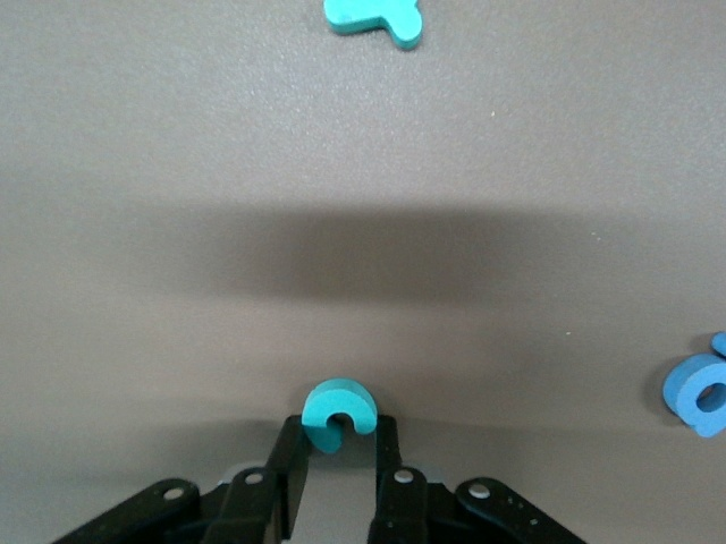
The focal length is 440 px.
> Using depth, how far is point (190,226) from point (58,287)?
A) 7.7 cm
B) 5.0 cm
B
> Using depth, how far is point (300,312) from point (425,96)?
A) 7.8 cm
B) 4.2 cm
A
> Using depth, how far is point (482,269) from point (27,121)?
A) 4.0 cm
B) 7.7 cm
C) 14.7 cm
D) 28.2 cm
C
> Range to point (58,287)?
A) 14.5 cm
B) 29.1 cm
A
> How far is point (27,121) from where the picture was taken?
A) 23.5 cm
B) 13.2 cm
B
> please estimate depth for point (190,226)
A) 13.9 cm
B) 6.6 cm
A
> How far away from the viewer does point (300,312) sit?
A) 8.3 cm
B) 44.9 cm
C) 14.6 cm
D) 25.6 cm
C
